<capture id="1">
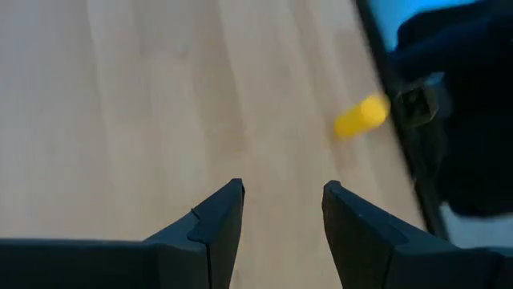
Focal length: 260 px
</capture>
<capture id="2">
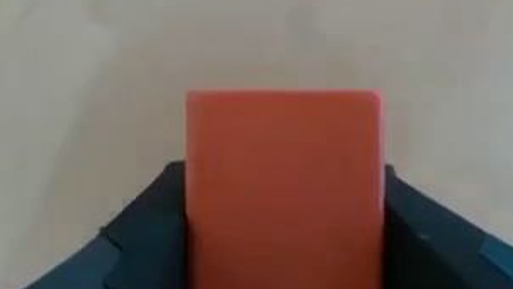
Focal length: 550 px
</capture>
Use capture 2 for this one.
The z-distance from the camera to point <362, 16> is 16.8 centimeters.
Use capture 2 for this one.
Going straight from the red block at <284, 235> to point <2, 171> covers 10.0 centimeters.
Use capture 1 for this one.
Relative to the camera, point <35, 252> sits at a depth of 3.6 centimeters.
